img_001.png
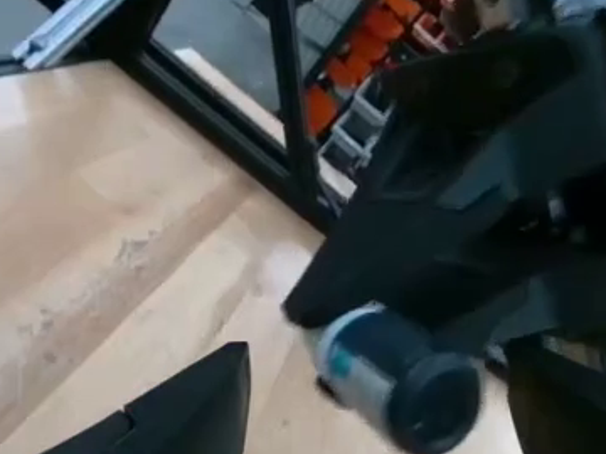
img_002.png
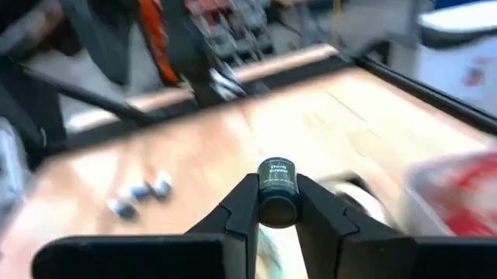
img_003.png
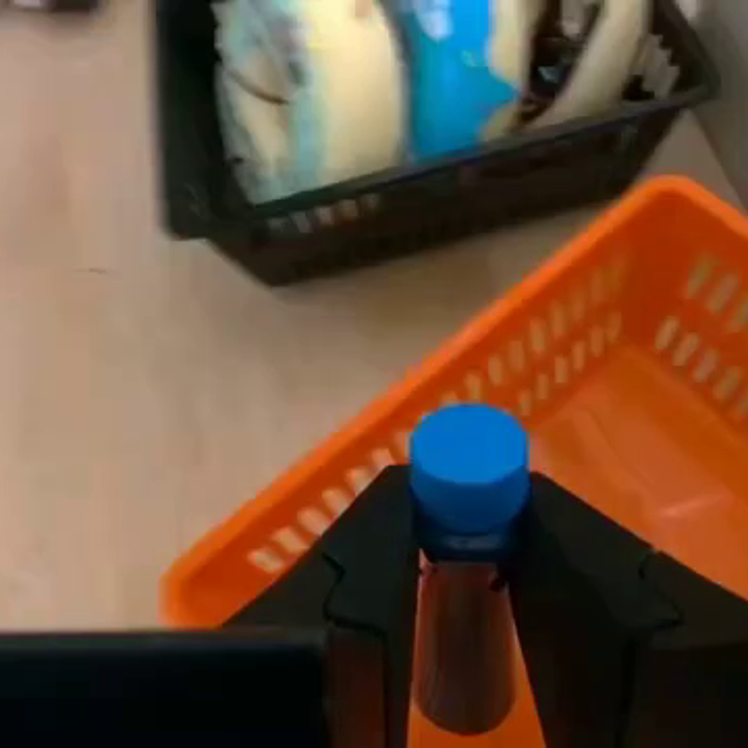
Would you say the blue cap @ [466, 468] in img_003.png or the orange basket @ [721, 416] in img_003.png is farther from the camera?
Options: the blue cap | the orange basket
the orange basket
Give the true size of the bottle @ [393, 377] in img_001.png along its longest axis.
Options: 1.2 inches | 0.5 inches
1.2 inches
